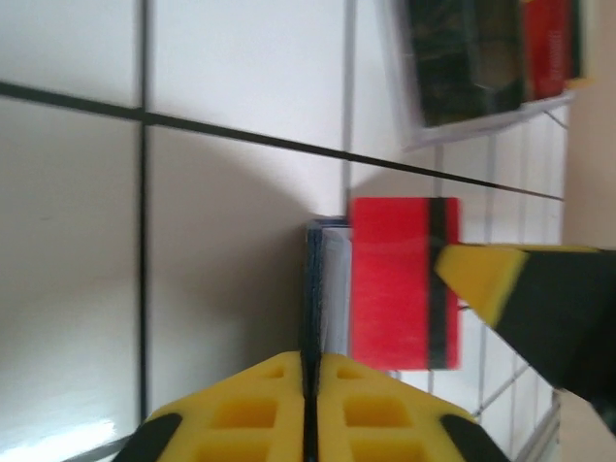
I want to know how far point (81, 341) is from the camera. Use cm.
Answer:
10.7cm or so.
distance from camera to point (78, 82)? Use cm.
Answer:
Looks like 10.3cm.
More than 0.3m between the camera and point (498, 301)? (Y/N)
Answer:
N
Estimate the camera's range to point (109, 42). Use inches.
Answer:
4.3in.
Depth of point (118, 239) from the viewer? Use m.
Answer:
Depth: 0.113m.
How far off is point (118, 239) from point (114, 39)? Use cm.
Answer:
Somewhere around 5.8cm.
